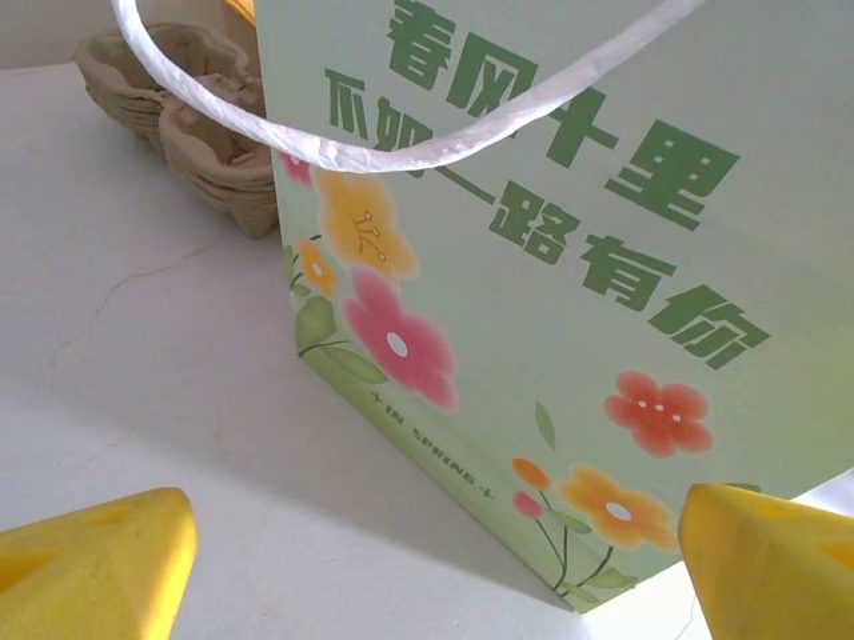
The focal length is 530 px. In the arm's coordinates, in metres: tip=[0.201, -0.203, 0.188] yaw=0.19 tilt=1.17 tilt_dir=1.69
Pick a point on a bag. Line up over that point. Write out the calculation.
Bag: pixel (561, 268)
Where the gripper would land: below the image
Gap right in the image ≈ 0.034 m
Gap up in the image ≈ 0.066 m
Image right, in the arm's axes = (cos(yaw), sin(yaw)) = (cos(0.19), sin(0.19)) = (0.982, 0.189)
Image up, in the arm's axes = (-sin(yaw), cos(yaw)) = (-0.189, 0.982)
Move = gap right × image right + gap up × image up = 0.034 × (0.982, 0.189) + 0.066 × (-0.189, 0.982) = (0.021, 0.071) m
Goal = tip + move = (0.201, -0.203) + (0.021, 0.071) = (0.222, -0.132) m
Distance to move = √(0.021² + 0.071²) = 0.074 m
Lined up to begin with (within 0.02 m)? 0.074 ≥ 0.02, so no
